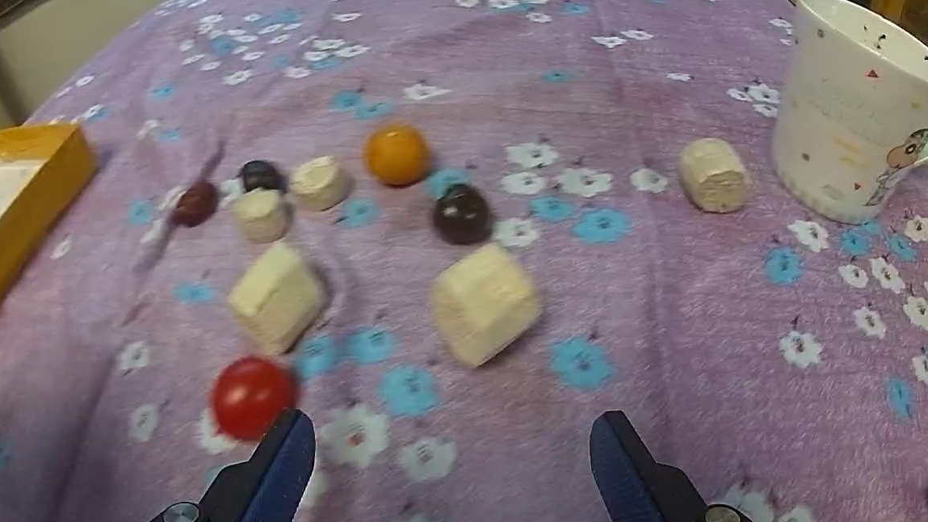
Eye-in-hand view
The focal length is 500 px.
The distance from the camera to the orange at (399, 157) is 23 cm.
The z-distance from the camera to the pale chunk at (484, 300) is 17 cm.
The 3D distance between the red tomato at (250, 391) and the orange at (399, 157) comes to 13 cm.
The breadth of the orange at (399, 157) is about 3 cm.
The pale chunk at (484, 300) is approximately 4 cm in width.
